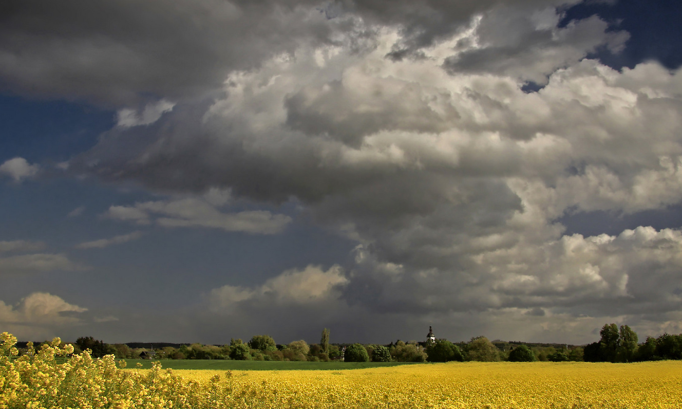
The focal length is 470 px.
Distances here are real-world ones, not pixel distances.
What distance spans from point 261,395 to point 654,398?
50.0 feet

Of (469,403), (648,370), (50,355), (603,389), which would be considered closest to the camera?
(50,355)

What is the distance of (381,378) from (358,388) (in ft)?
19.9

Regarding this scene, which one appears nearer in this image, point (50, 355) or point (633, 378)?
point (50, 355)

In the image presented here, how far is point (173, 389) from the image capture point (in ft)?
41.8

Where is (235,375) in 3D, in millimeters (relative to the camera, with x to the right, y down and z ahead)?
(-5301, 8736, 23845)

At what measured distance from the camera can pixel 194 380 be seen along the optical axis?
17096mm

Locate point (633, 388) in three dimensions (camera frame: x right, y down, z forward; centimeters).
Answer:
(1333, 841, 2087)

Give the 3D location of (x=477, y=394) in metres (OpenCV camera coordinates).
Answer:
(5.40, 7.50, 18.23)

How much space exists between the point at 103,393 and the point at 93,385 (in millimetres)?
1212

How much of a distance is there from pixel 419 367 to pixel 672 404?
31.4 metres

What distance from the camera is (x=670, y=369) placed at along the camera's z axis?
36343mm

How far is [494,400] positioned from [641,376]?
16.7 metres

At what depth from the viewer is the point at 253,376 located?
2421 cm

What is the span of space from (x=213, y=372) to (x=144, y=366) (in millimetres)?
14977

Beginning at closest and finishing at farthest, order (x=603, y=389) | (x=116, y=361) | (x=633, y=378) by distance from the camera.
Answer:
(x=116, y=361) < (x=603, y=389) < (x=633, y=378)

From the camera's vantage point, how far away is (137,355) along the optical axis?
70.5 m

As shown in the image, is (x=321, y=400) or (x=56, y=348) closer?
(x=56, y=348)

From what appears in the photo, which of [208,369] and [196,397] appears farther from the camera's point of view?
[208,369]

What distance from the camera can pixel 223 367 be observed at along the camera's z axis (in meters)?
47.6

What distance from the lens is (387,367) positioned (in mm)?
53617

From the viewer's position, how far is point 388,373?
29508mm

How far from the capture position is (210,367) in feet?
161
